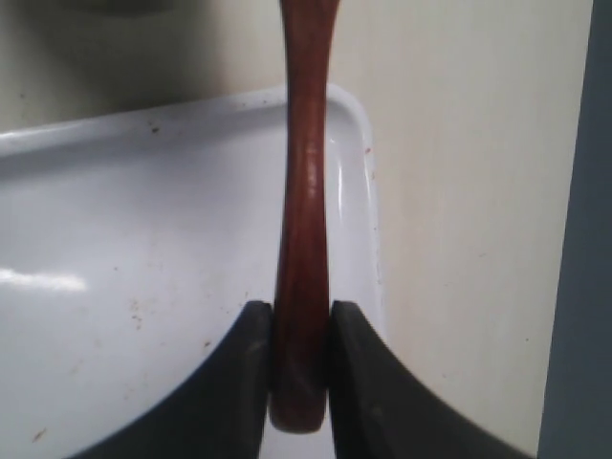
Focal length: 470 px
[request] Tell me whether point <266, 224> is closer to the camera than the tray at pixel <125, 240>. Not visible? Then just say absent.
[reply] no
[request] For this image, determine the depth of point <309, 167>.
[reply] Somewhere near 10.1 centimetres.
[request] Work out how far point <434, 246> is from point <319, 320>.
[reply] Roughly 19.2 centimetres.
